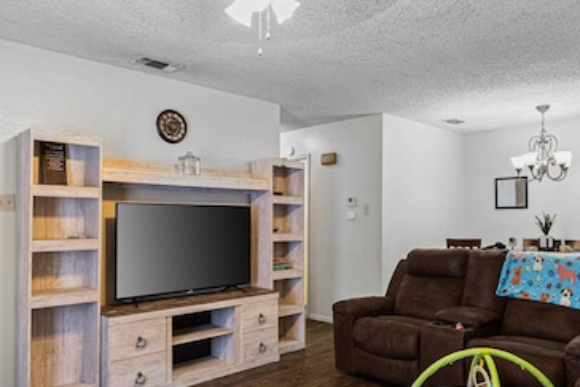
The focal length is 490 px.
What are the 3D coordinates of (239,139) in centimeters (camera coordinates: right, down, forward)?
(-49, -52, 485)

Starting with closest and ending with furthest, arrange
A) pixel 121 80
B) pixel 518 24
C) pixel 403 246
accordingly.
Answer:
1. pixel 518 24
2. pixel 121 80
3. pixel 403 246

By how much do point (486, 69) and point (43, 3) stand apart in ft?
10.7

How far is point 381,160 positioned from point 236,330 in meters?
2.69

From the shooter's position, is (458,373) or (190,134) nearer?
(458,373)

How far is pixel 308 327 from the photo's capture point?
583 cm

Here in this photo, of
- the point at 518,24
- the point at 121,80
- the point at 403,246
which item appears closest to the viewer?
the point at 518,24

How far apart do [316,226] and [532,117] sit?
294 centimetres

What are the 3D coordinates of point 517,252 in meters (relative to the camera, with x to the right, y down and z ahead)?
(1.85, 0.48, 3.89)

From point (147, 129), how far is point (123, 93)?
341 millimetres

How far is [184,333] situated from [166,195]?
1.17 meters

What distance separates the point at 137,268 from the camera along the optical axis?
3692mm

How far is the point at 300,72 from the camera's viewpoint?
4.16 m

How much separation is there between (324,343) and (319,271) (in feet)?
4.39

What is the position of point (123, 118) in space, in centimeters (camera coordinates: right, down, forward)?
(-135, -60, 402)

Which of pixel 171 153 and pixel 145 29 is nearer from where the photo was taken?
pixel 145 29

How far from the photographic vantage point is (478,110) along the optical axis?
5.51m

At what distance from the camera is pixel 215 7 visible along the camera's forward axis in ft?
8.90

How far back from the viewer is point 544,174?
5806mm

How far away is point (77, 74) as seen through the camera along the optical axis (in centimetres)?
379

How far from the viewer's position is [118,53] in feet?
12.1

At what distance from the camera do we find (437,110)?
219 inches

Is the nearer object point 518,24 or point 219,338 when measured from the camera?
point 518,24
